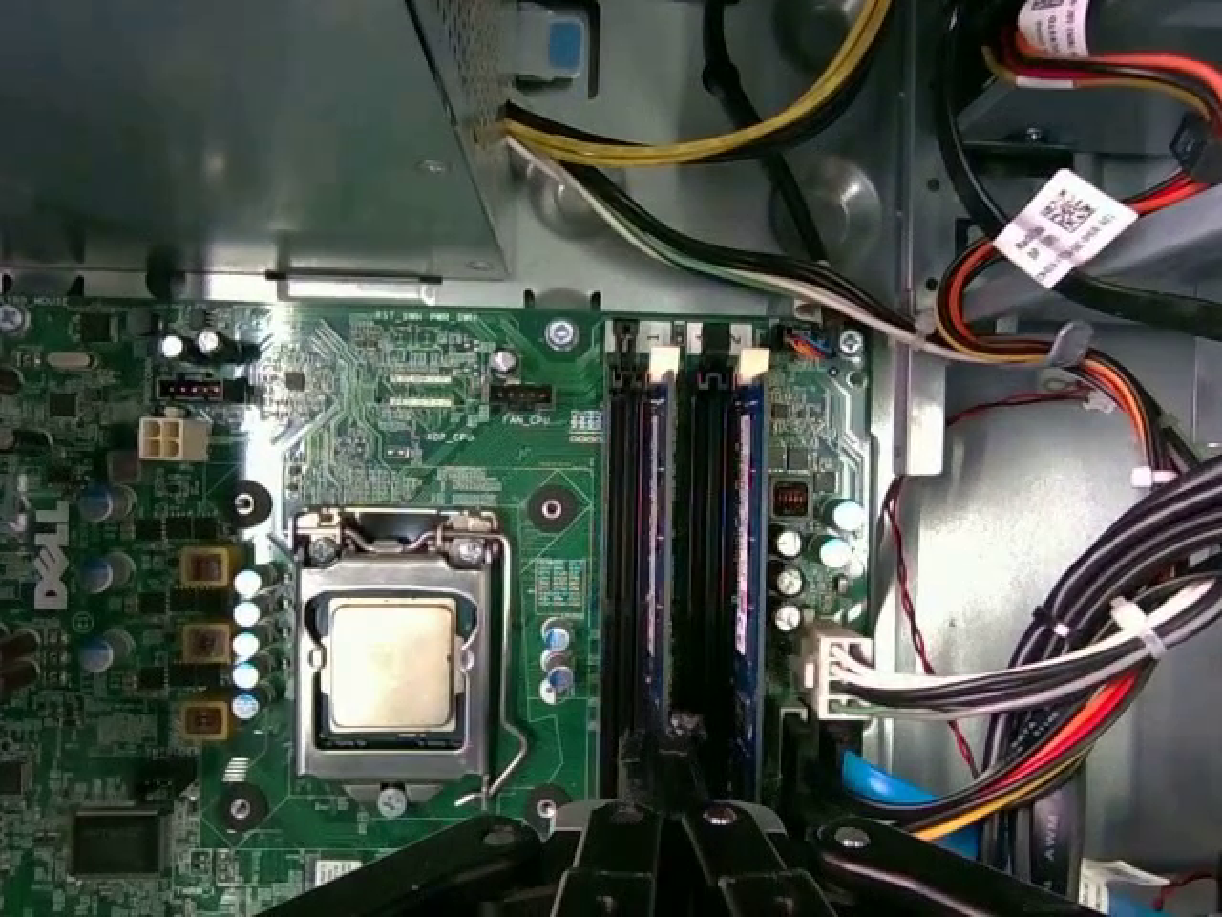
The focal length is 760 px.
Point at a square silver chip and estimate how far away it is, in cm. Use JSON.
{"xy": [388, 677], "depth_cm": 18.1}
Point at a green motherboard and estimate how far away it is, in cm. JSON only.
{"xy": [214, 459], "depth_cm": 18.5}
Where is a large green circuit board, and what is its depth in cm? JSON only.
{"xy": [367, 409], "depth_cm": 18.6}
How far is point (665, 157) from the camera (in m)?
0.160
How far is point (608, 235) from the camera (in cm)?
19.8
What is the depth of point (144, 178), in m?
0.128
